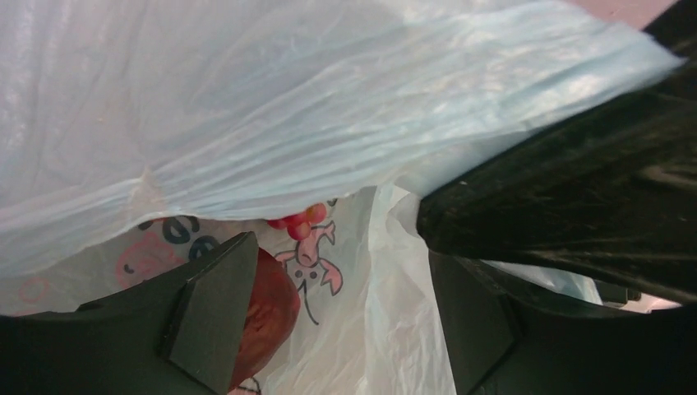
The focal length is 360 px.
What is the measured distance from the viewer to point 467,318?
0.105 m

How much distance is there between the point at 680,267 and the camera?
0.063 metres

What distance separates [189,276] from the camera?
96 millimetres

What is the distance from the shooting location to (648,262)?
0.063 m

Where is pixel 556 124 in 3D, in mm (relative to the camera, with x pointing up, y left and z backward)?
(11, -32, -54)

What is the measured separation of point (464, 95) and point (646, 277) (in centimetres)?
4.7

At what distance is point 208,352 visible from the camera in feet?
0.323

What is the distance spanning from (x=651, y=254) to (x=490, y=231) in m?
0.030

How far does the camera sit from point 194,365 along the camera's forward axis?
9.0 centimetres

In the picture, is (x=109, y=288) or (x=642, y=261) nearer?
(x=642, y=261)

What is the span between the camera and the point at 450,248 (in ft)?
0.218

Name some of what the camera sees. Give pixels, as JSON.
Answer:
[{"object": "dark red fruit", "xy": [270, 317]}]

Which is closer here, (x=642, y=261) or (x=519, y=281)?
(x=642, y=261)

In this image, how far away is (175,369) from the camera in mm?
80

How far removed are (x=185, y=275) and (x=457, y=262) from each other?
0.082 m

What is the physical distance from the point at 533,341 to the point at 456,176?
36 mm

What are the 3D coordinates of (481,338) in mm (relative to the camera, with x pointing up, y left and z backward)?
(-37, -35, -94)

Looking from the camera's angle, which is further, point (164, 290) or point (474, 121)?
point (164, 290)
